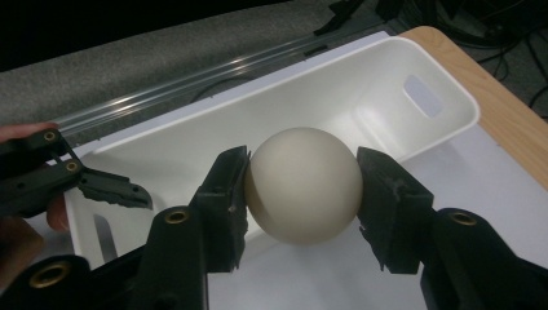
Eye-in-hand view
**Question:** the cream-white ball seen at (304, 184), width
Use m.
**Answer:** Approx. 0.038 metres

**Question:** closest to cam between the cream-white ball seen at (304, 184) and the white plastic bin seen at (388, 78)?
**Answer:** The cream-white ball

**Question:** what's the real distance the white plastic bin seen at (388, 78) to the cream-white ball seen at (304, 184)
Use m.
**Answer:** Approx. 0.221 metres

